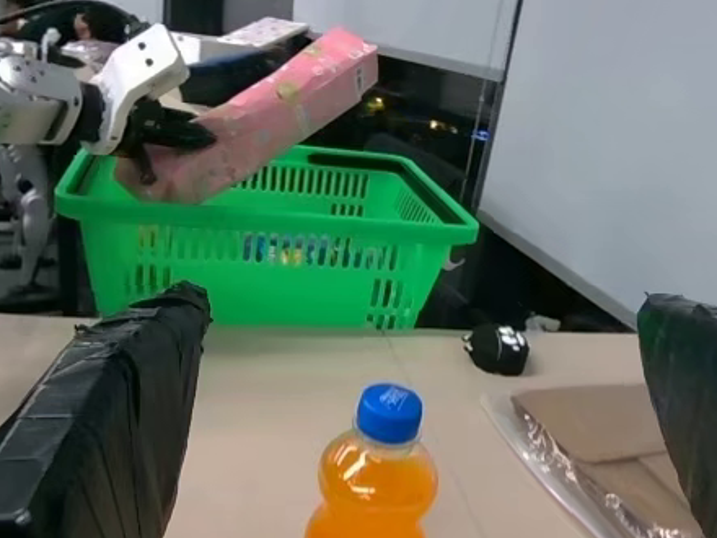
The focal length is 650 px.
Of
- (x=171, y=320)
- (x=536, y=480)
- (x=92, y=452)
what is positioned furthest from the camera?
(x=536, y=480)

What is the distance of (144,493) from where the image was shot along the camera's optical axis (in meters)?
0.074

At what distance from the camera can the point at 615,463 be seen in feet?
1.467

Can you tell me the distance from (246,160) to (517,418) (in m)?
0.342

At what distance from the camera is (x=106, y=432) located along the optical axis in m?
0.065

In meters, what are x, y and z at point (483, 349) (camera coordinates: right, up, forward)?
(0.118, -0.076, 0.611)

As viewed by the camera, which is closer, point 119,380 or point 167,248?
point 119,380

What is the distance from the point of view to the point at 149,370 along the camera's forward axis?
76 mm

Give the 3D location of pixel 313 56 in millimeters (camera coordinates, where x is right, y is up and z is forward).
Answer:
(-46, 220, 660)

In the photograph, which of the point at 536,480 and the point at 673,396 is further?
the point at 536,480

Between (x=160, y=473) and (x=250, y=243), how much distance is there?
53.1 cm

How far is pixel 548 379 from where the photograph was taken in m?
0.609

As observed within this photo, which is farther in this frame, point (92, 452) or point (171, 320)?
point (171, 320)

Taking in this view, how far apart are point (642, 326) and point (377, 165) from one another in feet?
2.484

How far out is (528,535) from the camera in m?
0.423

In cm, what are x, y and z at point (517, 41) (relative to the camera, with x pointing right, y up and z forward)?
(30.9, 44.2, 123.9)

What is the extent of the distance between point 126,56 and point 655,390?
470 mm

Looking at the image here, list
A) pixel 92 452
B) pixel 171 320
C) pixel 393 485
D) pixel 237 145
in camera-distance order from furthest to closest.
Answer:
pixel 237 145 > pixel 393 485 > pixel 171 320 > pixel 92 452

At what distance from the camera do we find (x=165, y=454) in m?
0.082

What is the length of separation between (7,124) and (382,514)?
350mm

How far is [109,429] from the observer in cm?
6.6

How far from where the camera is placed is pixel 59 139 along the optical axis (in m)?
0.472

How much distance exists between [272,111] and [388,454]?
0.428 metres
